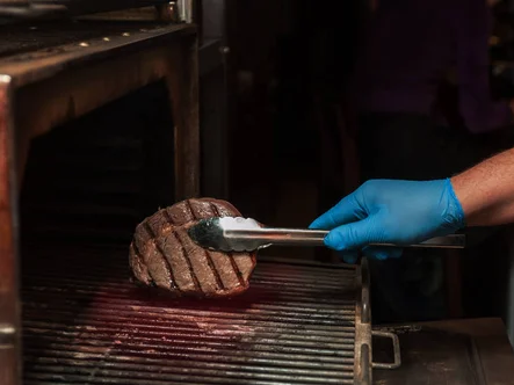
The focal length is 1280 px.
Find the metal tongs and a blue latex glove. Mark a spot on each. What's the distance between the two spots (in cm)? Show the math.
Metal tongs: at (265, 235), depth ≈ 132.1 cm
Blue latex glove: at (391, 216), depth ≈ 135.3 cm
Offset in the image plane ≈ 13.3 cm
Depth offset = 135.3 − 132.1 = 3.2 cm
Total distance = √(offset in the image plane² + depth offset²) = √(13.3² + 3.2²) = 13.7 cm
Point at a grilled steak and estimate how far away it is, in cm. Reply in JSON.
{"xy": [186, 256], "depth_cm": 136.1}
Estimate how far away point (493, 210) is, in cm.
138.5
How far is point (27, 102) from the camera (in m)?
1.042
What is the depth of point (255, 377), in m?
1.178
